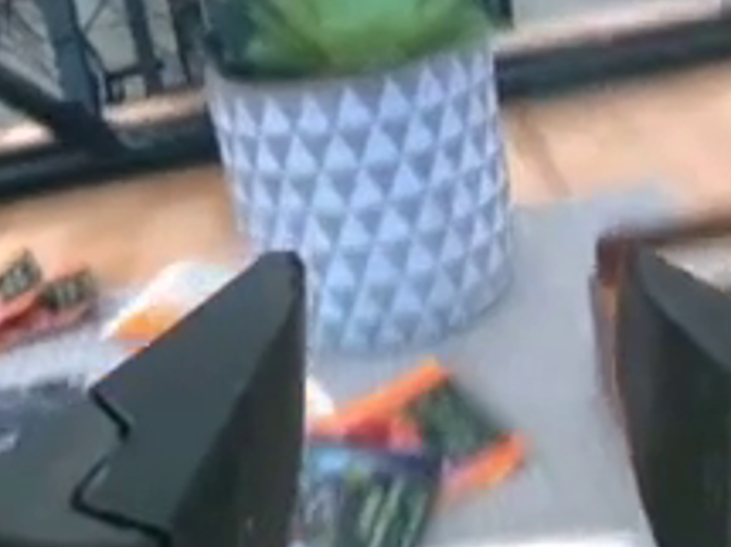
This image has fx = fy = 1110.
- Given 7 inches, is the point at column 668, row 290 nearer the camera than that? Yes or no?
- yes
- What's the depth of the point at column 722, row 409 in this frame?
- 3.4 inches
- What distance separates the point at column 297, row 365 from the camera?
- 3.6 inches
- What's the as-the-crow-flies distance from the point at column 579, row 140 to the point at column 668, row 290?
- 23.3 inches
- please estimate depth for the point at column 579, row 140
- 26.6 inches
